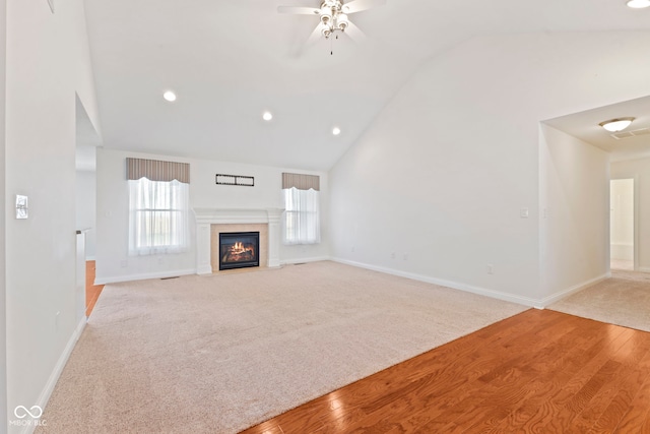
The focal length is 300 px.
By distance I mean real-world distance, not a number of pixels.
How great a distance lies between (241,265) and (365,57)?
4758 mm

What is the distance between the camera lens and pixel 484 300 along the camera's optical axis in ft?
13.6

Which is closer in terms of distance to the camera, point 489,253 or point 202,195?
point 489,253

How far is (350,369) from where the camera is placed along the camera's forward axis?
7.55 ft

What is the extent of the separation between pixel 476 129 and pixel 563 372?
10.9 feet

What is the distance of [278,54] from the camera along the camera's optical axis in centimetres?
439

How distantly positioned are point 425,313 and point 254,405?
2.39 metres

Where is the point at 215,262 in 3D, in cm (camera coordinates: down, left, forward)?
(96, 229, 625)

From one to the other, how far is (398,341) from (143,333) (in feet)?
8.26

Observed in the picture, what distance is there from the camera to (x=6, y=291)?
4.58ft

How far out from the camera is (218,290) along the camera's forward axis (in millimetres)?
4750

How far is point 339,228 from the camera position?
744 cm

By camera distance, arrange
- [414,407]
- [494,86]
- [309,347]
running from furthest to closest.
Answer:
[494,86] > [309,347] > [414,407]

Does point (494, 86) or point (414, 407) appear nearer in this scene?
point (414, 407)

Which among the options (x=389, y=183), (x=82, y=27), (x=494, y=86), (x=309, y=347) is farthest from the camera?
(x=389, y=183)

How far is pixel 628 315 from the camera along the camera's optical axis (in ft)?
11.4

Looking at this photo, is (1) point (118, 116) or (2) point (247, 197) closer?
(1) point (118, 116)

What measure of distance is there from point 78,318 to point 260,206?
13.8ft

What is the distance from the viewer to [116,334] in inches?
117

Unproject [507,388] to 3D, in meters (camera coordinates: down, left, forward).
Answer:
(1.18, -1.25, 2.06)

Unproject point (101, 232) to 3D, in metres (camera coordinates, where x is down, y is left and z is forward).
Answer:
(0.27, 3.91, 5.22)

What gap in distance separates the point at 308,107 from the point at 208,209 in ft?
9.35

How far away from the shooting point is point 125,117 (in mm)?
4738
